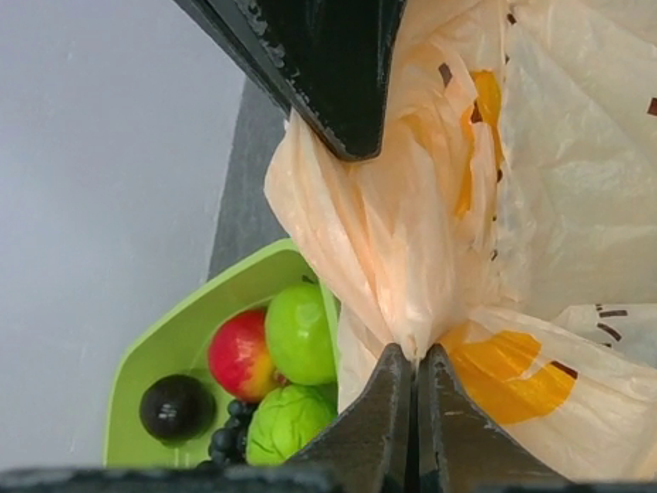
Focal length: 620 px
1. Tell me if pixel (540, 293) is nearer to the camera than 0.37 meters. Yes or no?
yes
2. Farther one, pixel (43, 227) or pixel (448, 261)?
pixel (43, 227)
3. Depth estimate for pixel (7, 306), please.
approximately 0.596 meters
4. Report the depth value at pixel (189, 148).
approximately 0.695 meters
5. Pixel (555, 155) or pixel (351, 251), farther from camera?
pixel (555, 155)
